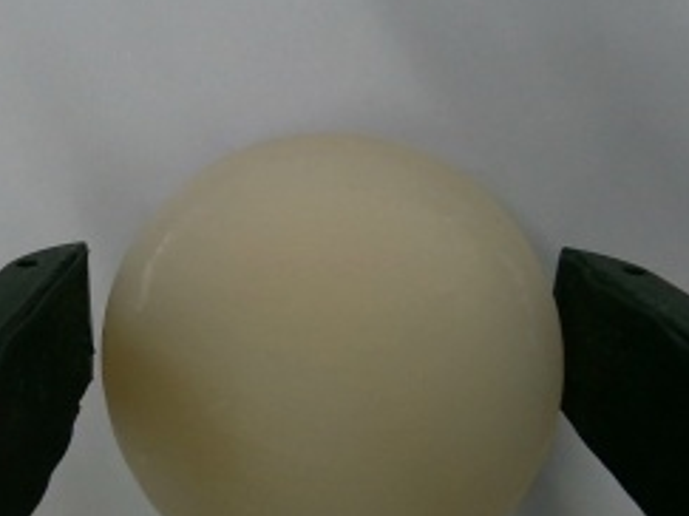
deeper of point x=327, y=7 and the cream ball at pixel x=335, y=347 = point x=327, y=7
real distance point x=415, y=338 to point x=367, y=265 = 1.1 cm
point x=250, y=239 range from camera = 7.9 cm
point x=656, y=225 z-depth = 12.0 cm
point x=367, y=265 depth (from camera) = 8.0 cm
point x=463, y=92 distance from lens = 11.5 cm
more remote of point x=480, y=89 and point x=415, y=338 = point x=480, y=89
